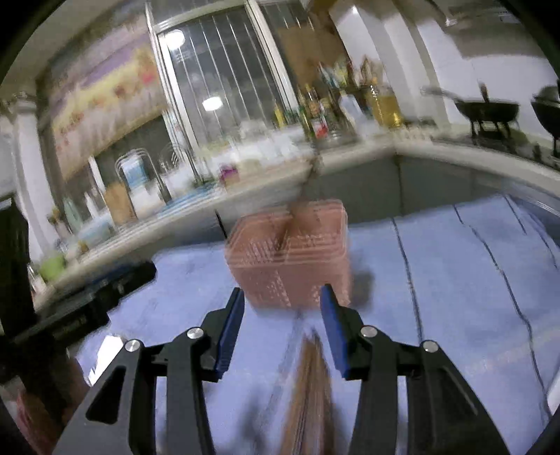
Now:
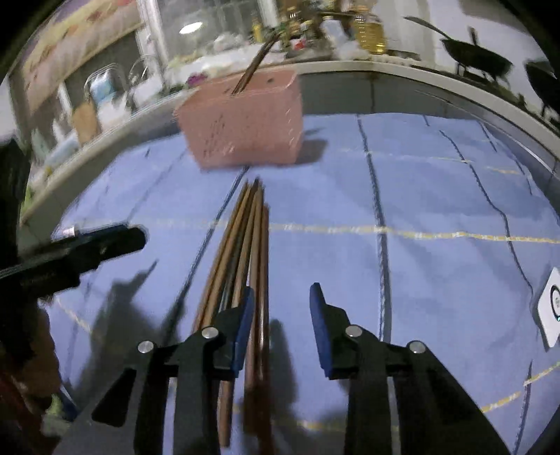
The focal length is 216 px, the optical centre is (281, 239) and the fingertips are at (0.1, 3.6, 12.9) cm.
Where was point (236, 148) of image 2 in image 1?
[287, 286]
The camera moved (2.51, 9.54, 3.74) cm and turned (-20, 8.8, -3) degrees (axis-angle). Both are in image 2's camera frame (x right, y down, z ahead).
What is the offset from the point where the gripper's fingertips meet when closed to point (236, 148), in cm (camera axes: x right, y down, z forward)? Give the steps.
In image 1: (287, 286)
Lens distortion: too large to triangulate
Estimated depth ~ 25.9 cm
Right of the camera ~ -5.9 cm
Down from the camera ~ -11.9 cm
From the fingertips = (right, down, depth) - fingertips = (-5.9, -11.9, 25.9) - (0.1, 3.6, 12.9) = (-6.0, -15.5, 13.0) cm
Is that point where the fingertips would close? no
